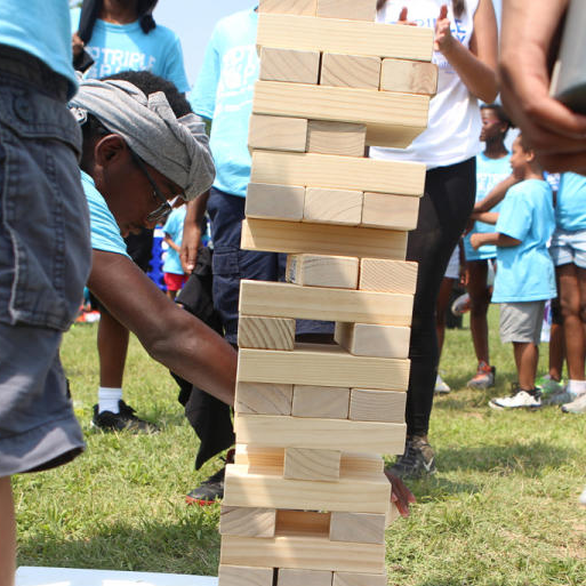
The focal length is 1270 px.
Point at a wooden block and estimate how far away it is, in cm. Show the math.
Position in the image: (338, 174)
Opposite edges: (251, 167), (425, 178)
Apparent span = sqrt((425 - 251)^2 + (178 - 167)^2) = 174 px
Physical span: about 19.6 cm
Distance = focal length * physical span / apparent span = 1270 * 19.6 / 174 = 143.1 cm
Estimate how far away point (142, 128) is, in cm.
177.9
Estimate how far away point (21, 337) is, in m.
1.06
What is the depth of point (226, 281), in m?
2.25
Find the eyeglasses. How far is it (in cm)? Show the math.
Position in the image: (157, 195)
Opposite edges: (131, 150), (167, 219)
Apparent span = sqrt((167 - 131)^2 + (219 - 150)^2) = 78 px
Physical span: about 11.7 cm
Distance = focal length * physical span / apparent span = 1270 * 11.7 / 78 = 190.5 cm
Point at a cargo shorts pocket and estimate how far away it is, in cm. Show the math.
Position in the image: (33, 203)
Opposite edges: (17, 75), (47, 327)
Apparent span = sqrt((47 - 17)^2 + (327 - 75)^2) = 254 px
Physical span: about 21.2 cm
Distance = focal length * physical span / apparent span = 1270 * 21.2 / 254 = 106.0 cm
